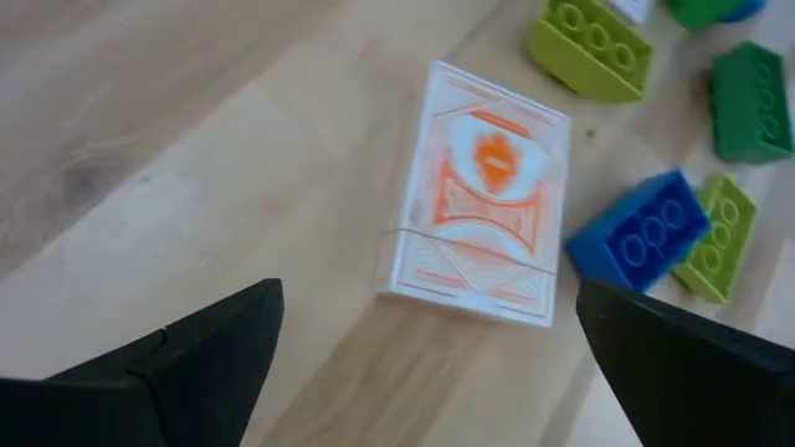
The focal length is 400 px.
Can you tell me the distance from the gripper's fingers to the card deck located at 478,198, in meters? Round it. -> 0.05 m
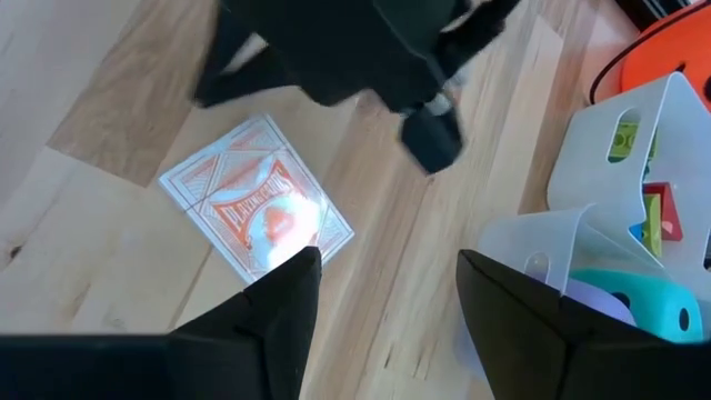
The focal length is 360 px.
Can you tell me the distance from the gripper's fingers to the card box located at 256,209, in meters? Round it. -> 0.13 m
